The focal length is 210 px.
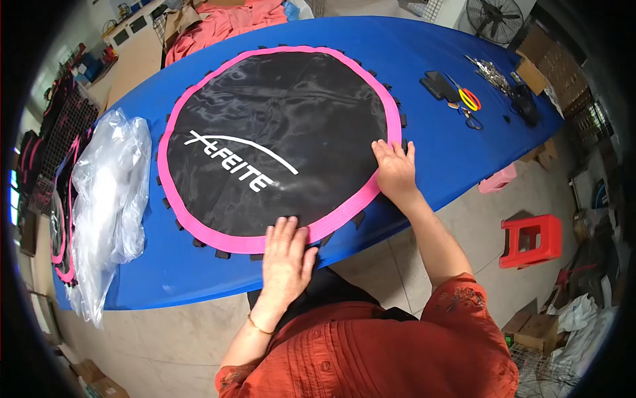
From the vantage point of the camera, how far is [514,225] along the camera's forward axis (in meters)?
1.16

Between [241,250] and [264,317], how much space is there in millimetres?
155

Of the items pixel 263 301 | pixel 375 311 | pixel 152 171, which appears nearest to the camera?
pixel 263 301

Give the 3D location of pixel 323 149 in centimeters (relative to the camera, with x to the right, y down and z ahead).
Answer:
(-0.5, -11.5, 48.6)

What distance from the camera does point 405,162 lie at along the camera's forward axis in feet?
1.36

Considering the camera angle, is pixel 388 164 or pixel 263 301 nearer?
pixel 263 301

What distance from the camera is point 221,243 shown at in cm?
39.8

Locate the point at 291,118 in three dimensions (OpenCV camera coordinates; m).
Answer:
(-0.090, -0.210, 0.513)

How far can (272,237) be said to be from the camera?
0.38m

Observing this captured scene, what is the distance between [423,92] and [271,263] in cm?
70.0

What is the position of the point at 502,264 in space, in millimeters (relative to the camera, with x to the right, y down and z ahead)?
(1455, 549, 1140)

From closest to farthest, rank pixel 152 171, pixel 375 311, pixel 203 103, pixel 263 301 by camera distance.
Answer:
1. pixel 263 301
2. pixel 375 311
3. pixel 152 171
4. pixel 203 103

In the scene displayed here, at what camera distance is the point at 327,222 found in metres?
0.43

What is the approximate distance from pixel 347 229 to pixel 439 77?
723mm

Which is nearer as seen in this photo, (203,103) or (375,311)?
(375,311)

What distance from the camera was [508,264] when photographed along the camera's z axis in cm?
109.7

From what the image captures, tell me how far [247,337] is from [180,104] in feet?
2.35

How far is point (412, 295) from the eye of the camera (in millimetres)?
1084

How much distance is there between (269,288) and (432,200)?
441 millimetres

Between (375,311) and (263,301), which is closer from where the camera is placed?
(263,301)

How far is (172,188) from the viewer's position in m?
0.43

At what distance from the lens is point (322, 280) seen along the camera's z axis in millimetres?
540

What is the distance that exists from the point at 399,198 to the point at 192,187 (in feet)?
1.62
